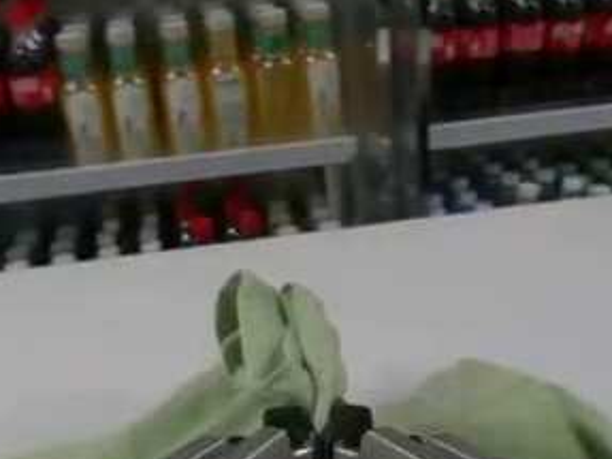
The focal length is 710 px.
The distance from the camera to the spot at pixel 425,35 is 0.955 m.
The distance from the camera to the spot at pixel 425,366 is 0.402 m.
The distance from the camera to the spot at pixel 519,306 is 0.458 m.
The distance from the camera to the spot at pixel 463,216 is 0.590 m.
